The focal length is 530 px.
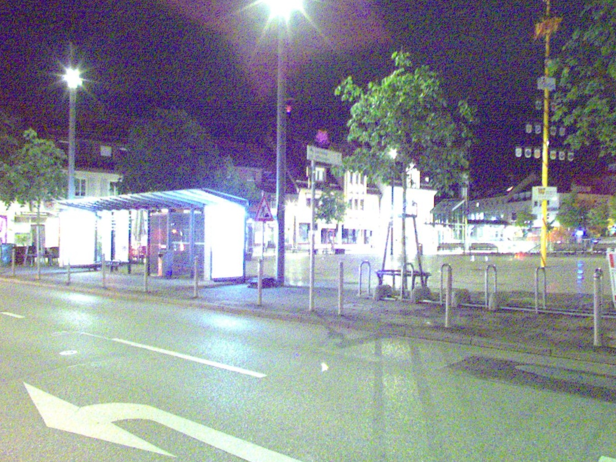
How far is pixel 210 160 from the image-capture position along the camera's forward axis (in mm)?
33394

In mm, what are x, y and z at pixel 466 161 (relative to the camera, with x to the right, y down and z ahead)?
(3406, -1451, 11485)

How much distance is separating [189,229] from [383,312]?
33.8 feet

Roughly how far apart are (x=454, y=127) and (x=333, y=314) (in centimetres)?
471

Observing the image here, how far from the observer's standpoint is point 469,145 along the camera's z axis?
1136 centimetres

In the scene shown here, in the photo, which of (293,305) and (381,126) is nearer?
(293,305)

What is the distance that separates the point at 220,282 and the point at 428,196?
179ft

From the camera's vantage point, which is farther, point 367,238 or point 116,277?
point 367,238

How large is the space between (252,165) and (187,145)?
62.8ft

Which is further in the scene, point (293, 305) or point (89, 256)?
point (89, 256)

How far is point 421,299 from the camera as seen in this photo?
10789 mm

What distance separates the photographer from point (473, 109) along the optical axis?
11.8 m

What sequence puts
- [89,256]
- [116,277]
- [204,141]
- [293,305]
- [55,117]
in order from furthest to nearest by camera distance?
[55,117]
[204,141]
[89,256]
[116,277]
[293,305]

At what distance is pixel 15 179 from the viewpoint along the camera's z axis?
888 inches

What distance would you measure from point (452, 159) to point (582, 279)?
7.82 metres

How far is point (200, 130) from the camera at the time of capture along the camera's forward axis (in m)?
33.8

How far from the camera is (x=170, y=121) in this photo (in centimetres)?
3344

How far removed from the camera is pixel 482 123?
12.0 meters

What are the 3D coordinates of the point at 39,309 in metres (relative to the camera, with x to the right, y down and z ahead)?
(-5.41, 1.54, 10.46)

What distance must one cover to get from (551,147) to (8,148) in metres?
25.6

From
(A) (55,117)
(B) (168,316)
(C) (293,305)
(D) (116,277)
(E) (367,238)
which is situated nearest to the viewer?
(B) (168,316)

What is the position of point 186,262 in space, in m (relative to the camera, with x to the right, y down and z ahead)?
(-4.22, 1.06, 18.17)

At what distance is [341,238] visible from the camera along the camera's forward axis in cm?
5741
